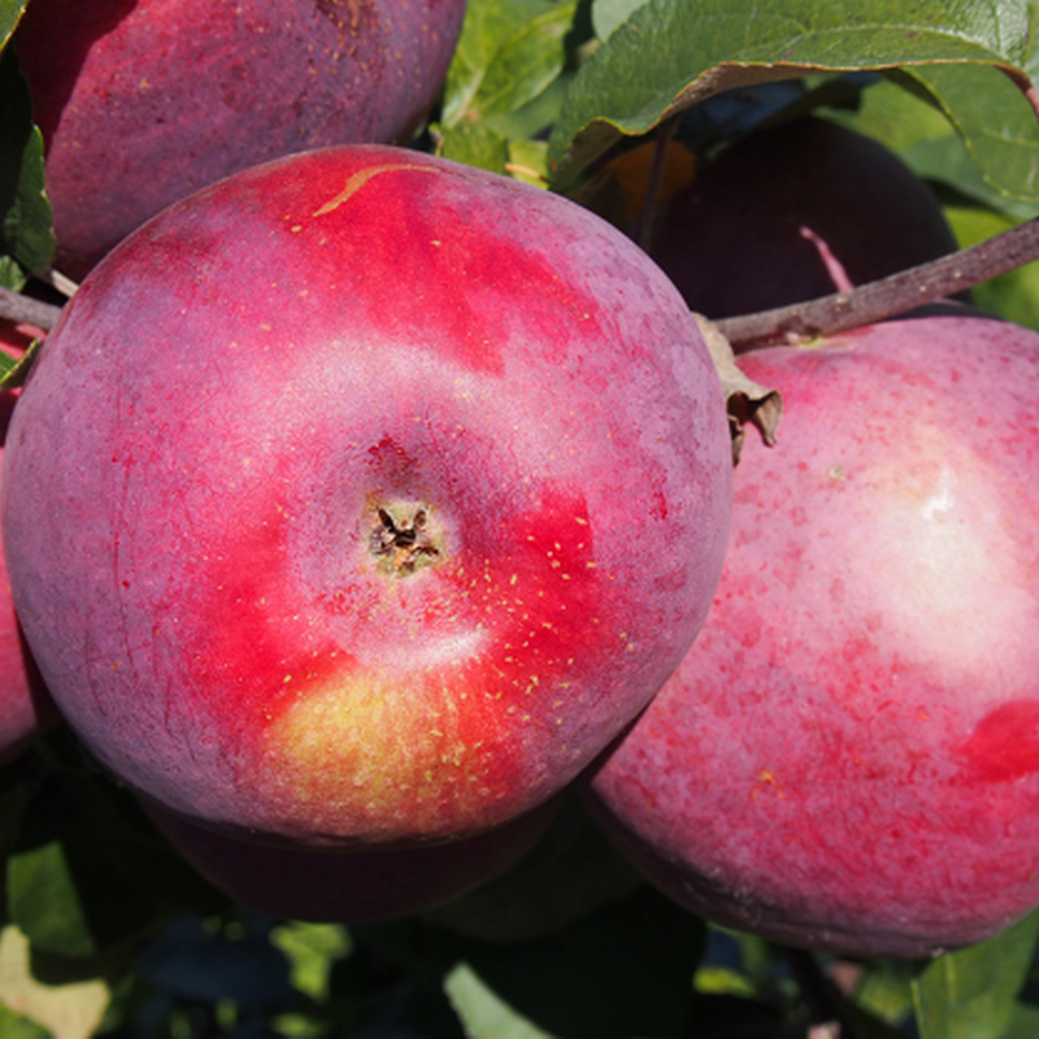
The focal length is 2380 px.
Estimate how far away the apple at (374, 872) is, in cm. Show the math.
Opposite edges: (138, 799), (557, 802)
Actual span ≈ 5.4 cm
Span in the image = √((557 − 138)² + (802 − 799)²) = 419 px
Distance = focal length × actual span ÷ span in the image = 2380 × 5.4 ÷ 419 = 30.7 cm
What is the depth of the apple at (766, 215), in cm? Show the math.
Opposite edges: (654, 261), (915, 174)
Actual span ≈ 3.7 cm
Span in the image = √((915 − 654)² + (261 − 174)²) = 275 px
Distance = focal length × actual span ÷ span in the image = 2380 × 3.7 ÷ 275 = 32.0 cm
